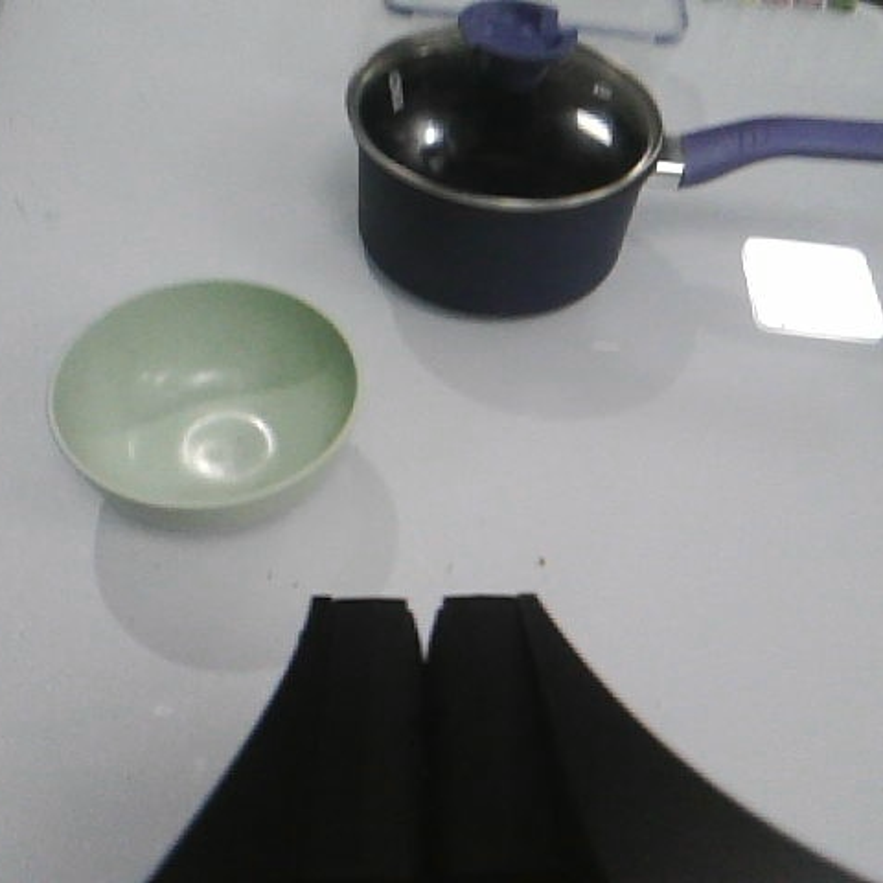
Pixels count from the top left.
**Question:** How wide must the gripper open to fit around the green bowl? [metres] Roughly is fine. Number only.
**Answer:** 0.13

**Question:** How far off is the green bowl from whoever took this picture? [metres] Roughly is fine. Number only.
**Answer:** 0.47

